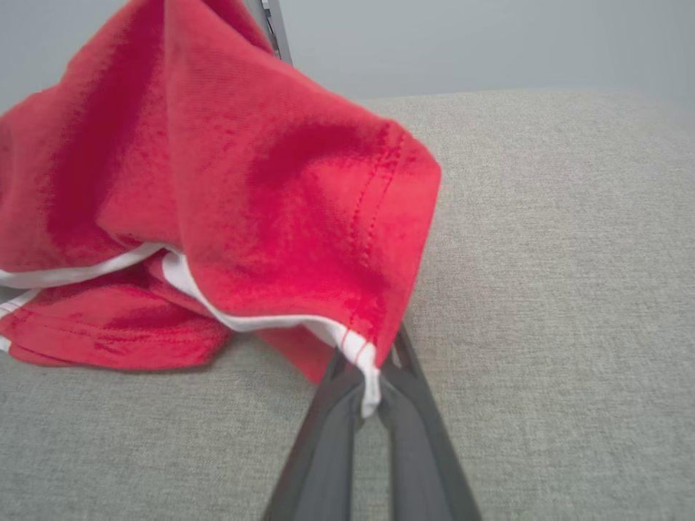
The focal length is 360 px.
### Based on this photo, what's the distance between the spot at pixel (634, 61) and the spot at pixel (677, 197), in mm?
546 millimetres

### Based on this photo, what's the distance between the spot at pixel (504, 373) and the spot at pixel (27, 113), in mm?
202 millimetres

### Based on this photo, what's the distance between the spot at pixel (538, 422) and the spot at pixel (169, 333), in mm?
155 millimetres

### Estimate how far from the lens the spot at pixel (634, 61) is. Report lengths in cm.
56.7 centimetres

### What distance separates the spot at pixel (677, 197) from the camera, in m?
0.195 metres

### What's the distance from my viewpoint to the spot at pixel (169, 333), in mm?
160 millimetres

